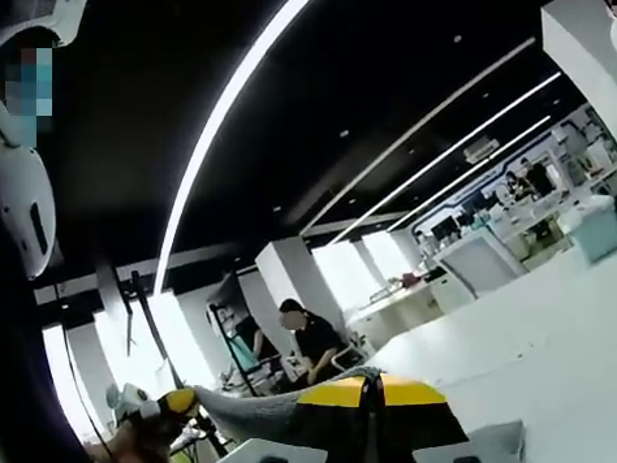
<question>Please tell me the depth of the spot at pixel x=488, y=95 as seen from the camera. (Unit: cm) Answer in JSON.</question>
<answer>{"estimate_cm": 331.6}</answer>
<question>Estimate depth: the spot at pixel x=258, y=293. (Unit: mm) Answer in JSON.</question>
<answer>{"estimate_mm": 5085}</answer>
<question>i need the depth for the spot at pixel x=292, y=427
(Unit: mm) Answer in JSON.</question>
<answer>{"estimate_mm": 64}</answer>
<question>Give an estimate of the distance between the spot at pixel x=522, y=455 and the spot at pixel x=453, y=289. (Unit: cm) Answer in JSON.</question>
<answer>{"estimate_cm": 259.8}</answer>
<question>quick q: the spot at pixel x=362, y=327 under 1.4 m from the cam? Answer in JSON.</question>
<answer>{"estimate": false}</answer>
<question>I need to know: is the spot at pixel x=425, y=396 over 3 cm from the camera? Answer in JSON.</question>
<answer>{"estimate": true}</answer>
